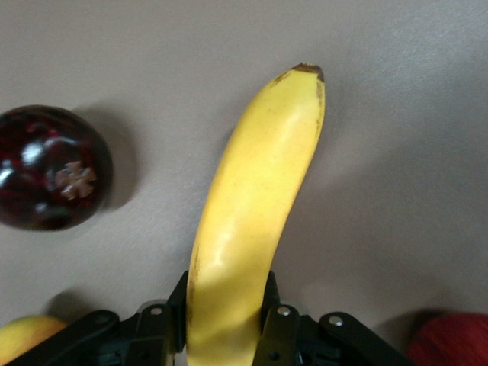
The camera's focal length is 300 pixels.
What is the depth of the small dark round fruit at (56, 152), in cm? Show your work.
True size ≈ 5.7 cm
Opposite edges: (56, 107), (56, 229)
Size in pixels = 229 - 107 = 122 px
Distance from the camera = focal length × true size / size in pixels = 300 × 5.7 / 122 = 14.0 cm
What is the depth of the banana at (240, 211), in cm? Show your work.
True size ≈ 3.4 cm
Opposite edges: (207, 202), (284, 225)
Size in pixels = √((284 - 207)² + (225 - 202)²) = 80 px
Distance from the camera = focal length × true size / size in pixels = 300 × 3.4 / 80 = 12.8 cm
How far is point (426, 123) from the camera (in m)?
0.16
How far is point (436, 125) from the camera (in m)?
0.15
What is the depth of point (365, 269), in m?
0.17
